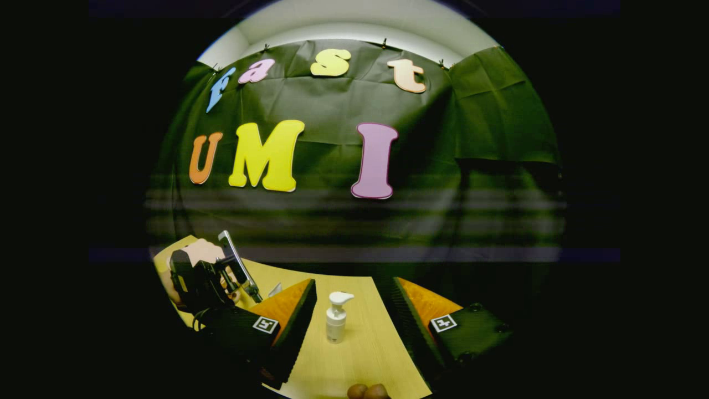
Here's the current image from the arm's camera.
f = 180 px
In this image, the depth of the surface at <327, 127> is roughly 64.4 centimetres.
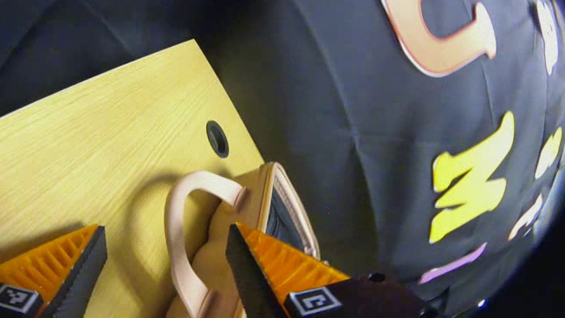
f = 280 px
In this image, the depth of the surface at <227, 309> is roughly 13.7 centimetres.
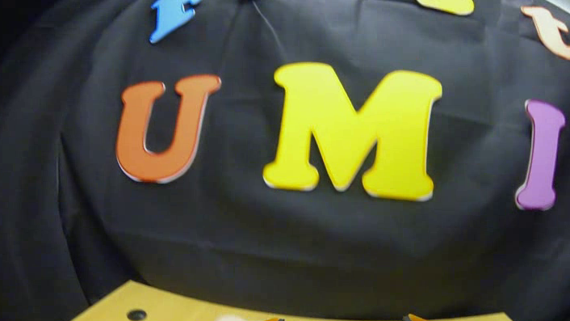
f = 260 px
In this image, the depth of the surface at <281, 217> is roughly 50.2 centimetres.
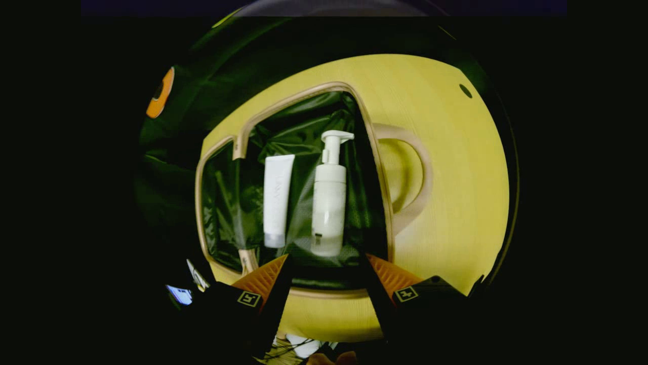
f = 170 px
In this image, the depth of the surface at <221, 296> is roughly 6.2 centimetres.
